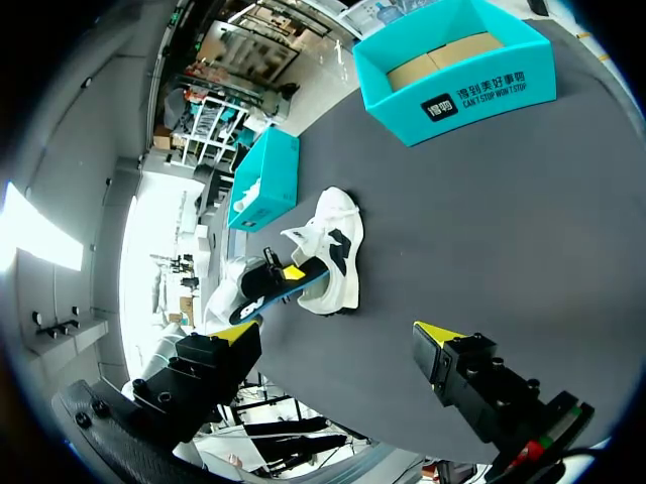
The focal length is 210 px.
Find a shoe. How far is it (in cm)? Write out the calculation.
Pixel: (330, 237)
Endpoints: (293, 259), (361, 243)
Size in the image = √((361 - 293)² + (259 - 243)²) = 70 px
True size ≈ 15.0 cm
Depth = focal length · true size / size in the image = 210 · 15.0 / 70 = 45.0 cm
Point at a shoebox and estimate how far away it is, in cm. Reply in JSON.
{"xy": [270, 161], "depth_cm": 63.7}
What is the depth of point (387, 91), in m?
0.392
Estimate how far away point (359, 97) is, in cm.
52.7
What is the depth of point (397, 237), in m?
0.398
